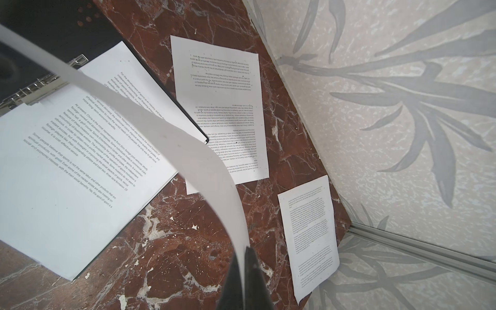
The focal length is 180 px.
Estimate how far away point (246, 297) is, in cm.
6.2
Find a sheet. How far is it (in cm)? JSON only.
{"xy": [307, 210], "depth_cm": 51.8}
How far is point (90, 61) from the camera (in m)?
0.281
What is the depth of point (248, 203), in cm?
42.5
